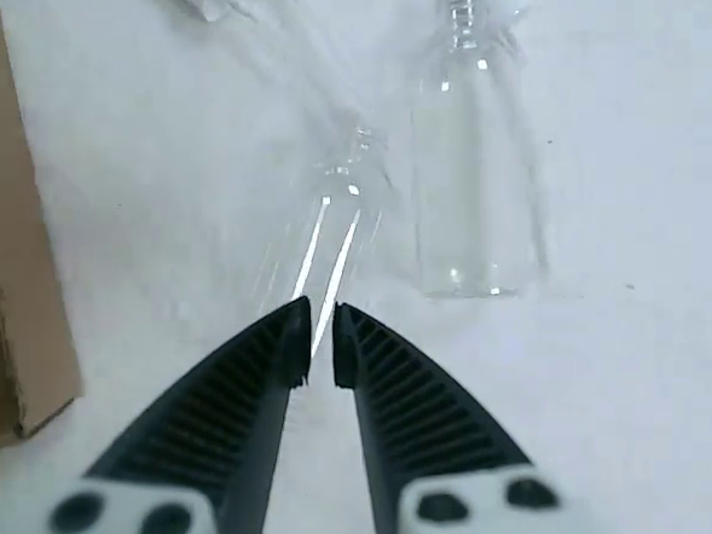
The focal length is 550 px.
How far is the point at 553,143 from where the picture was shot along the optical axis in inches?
9.30

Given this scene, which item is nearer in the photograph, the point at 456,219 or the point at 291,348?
the point at 291,348

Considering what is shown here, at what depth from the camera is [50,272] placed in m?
0.22

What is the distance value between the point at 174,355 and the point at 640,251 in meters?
0.20

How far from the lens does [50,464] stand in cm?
22.8

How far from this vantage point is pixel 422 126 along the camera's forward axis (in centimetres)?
23.3

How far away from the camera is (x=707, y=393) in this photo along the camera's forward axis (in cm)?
24.2

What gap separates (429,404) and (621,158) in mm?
183

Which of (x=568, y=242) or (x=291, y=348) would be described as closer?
(x=291, y=348)

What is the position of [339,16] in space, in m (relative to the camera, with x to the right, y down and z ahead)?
(-0.007, -0.106, 0.229)

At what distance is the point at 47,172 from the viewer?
0.726 ft

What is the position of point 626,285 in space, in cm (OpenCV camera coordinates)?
(11.5, 0.8, 23.9)

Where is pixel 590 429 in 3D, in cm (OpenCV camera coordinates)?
(9.9, 6.9, 23.9)

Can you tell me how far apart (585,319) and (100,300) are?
0.20 metres

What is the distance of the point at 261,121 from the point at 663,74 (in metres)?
0.17

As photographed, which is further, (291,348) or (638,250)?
(638,250)

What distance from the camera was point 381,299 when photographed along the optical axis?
23.2 centimetres

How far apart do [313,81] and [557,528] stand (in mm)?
197

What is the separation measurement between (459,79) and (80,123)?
15.9 cm

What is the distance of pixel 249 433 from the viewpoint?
0.10m

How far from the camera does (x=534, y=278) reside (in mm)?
236
